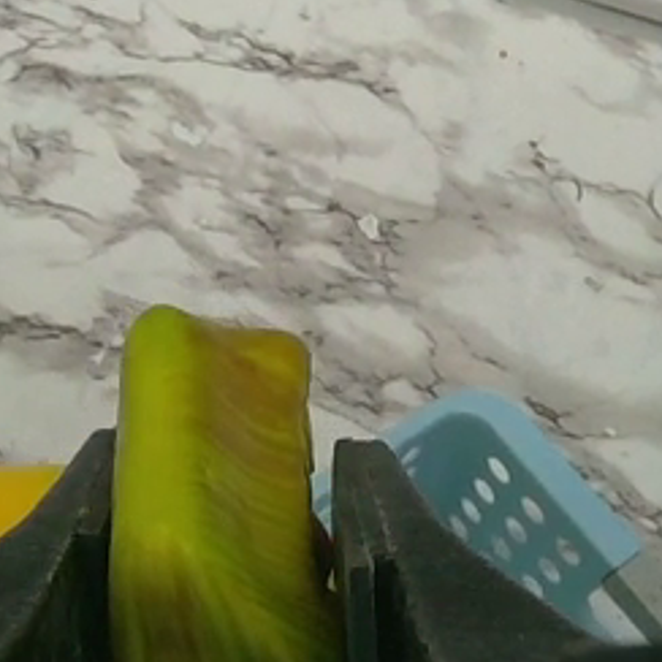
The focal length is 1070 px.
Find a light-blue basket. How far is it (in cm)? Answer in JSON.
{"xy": [478, 457], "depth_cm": 30.4}
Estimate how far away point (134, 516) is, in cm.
10.7
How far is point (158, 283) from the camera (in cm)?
40.8
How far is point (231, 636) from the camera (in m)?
0.102
